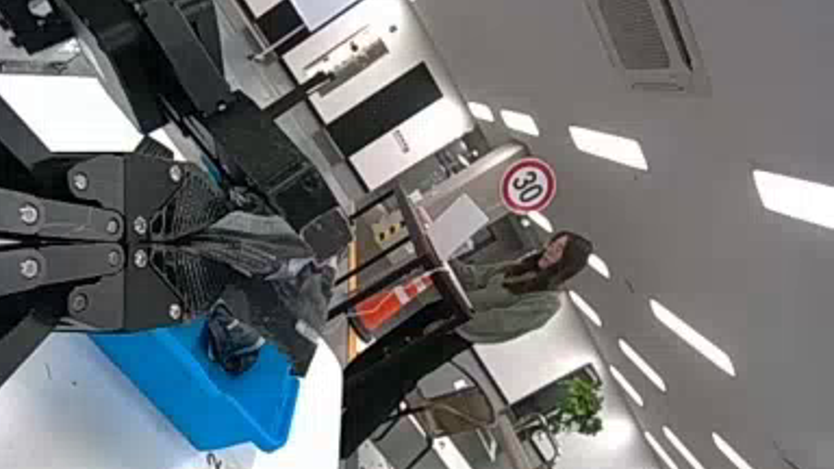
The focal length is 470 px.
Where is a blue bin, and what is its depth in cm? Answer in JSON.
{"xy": [224, 409], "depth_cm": 39.9}
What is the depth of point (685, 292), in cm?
443.3
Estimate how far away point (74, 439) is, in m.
0.330
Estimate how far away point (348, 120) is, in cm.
686.9
